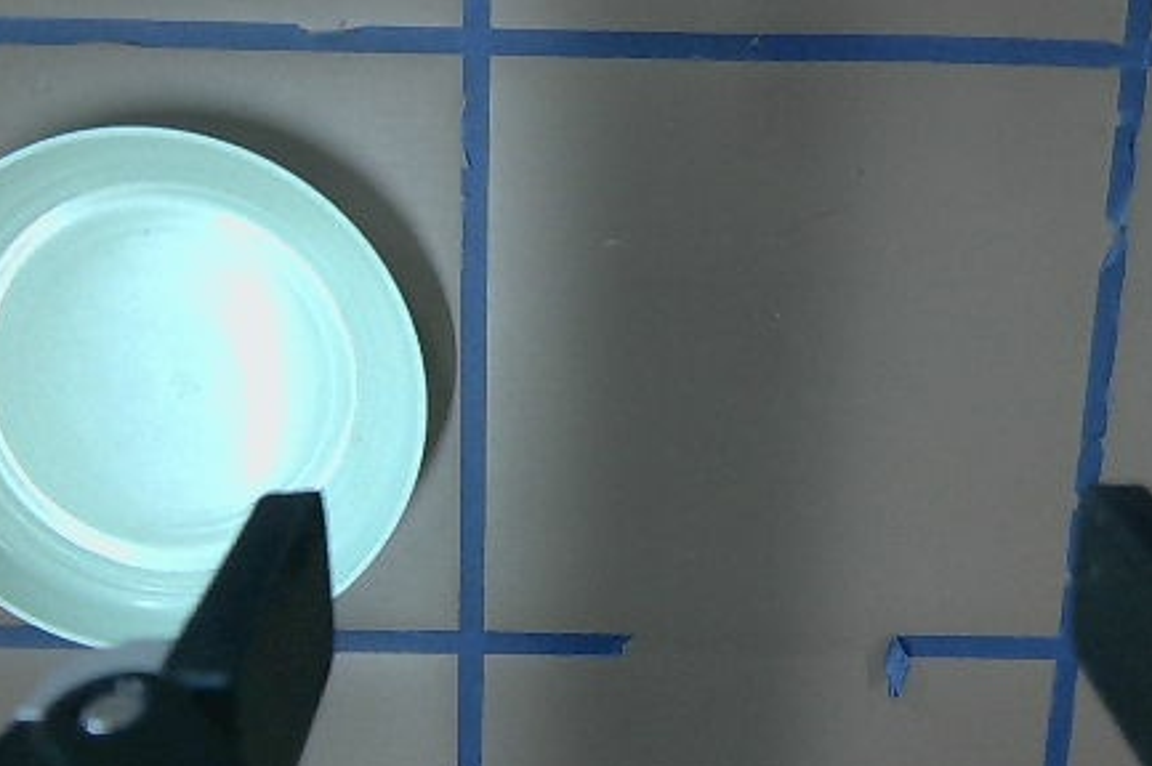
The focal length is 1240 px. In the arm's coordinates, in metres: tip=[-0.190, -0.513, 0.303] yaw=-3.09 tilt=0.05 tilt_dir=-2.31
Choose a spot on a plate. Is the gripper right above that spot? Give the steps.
Plate: pixel (137, 336)
Where the gripper would land: (629, 191)
Gap right in the image ≈ -0.182 m
Gap up in the image ≈ -0.050 m
Image right, in the arm's axes = (cos(yaw), sin(yaw)) = (cos(-3.09), sin(-3.09)) = (-0.999, -0.052)
Image up, in the arm's axes = (-sin(yaw), cos(yaw)) = (0.052, -0.999)
Move = gap right × image right + gap up × image up = -0.182 × (-0.999, -0.052) + (-0.050) × (0.052, -0.999) = (0.179, 0.059) m
Target = tip + move = (-0.190, -0.513) + (0.179, 0.059) = (-0.011, -0.454) m
Distance to move = √(0.179² + 0.059²) = 0.188 m
Lined up (within 0.02 m)? 0.188 ≥ 0.02, so no
